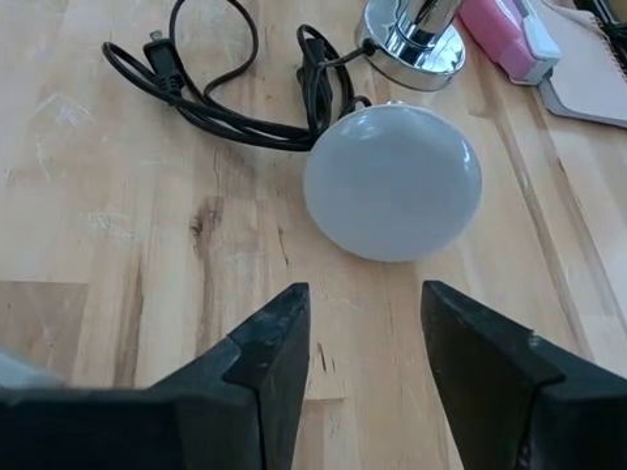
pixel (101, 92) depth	26 centimeters.
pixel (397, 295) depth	25 centimeters.
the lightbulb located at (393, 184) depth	23 centimeters.
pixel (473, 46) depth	40 centimeters.
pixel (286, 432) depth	8 centimeters.
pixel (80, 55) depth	27 centimeters.
